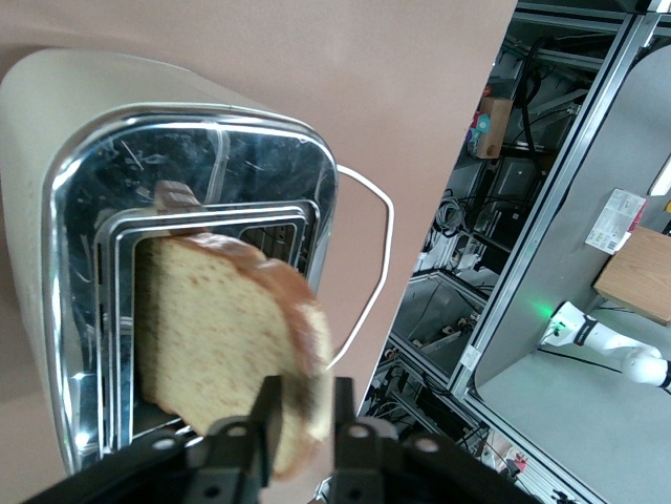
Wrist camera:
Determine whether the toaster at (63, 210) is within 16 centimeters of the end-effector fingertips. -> Yep
